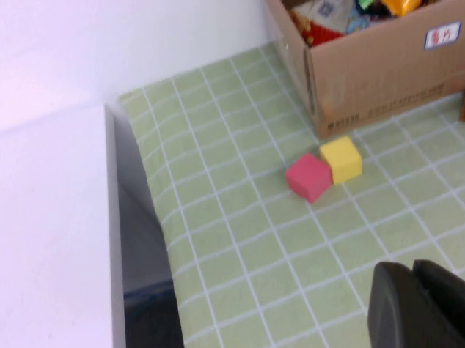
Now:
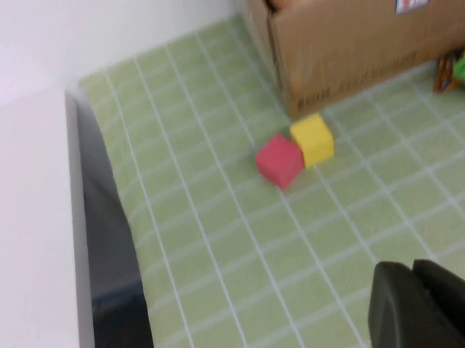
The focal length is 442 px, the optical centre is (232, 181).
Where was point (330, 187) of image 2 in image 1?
[357, 204]
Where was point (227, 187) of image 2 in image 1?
[257, 200]
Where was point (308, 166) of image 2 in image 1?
[336, 183]
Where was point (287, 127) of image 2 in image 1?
[316, 146]
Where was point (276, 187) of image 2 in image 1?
[305, 202]
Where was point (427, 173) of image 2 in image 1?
[453, 195]
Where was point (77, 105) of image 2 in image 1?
[115, 119]
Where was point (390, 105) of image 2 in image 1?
[418, 128]
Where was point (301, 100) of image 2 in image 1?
[331, 123]
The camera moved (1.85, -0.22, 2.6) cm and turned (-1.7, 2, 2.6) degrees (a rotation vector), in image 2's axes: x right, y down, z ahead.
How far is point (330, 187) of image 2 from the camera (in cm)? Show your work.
Match in image 1: (357, 204)
Lens distortion: small
Without the rotation = (357, 204) rotated by (1.7, -2, -2.6) degrees = (341, 185)
Parallax in x = 341 - 330 = 11 px
Pixels from centre = 341 - 232 = 109 px
Depth = (focal length * move right - pixels from centre * move ahead) / parallax = (442 * 1.85 - 109 * 2.6) / 11 = (817.7 - 283.4) / 11 = 534.3 / 11 = 48.6 cm
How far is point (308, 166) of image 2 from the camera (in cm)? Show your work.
Match in image 1: (336, 183)
Lens distortion: small
Without the rotation = (336, 183) rotated by (1.7, -2, -2.6) degrees = (320, 166)
Parallax in x = 320 - 308 = 12 px
Pixels from centre = 320 - 232 = 88 px
Depth = (focal length * move right - pixels from centre * move ahead) / parallax = (442 * 1.85 - 88 * 2.6) / 12 = (817.7 - 228.8) / 12 = 588.9 / 12 = 49.1 cm
